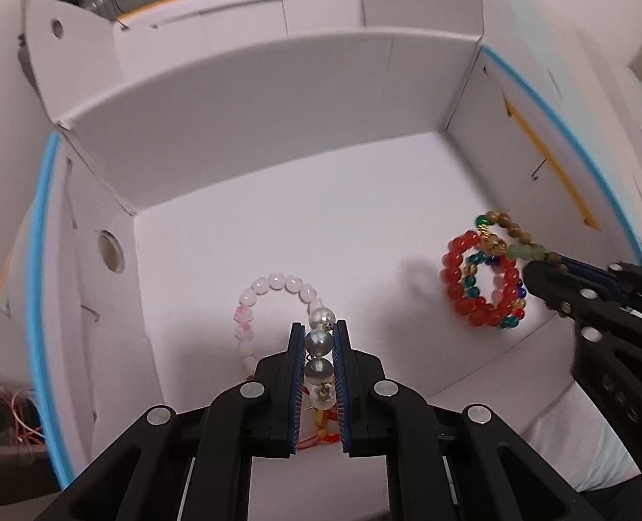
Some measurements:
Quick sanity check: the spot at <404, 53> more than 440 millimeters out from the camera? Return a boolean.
False
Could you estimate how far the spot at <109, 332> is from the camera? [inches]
Approx. 6 inches.
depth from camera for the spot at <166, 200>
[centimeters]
Approx. 23 centimeters.
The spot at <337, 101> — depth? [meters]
Approx. 0.21 meters.
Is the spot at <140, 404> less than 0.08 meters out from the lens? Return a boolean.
False
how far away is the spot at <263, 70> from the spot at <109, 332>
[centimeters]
Approx. 19 centimeters.
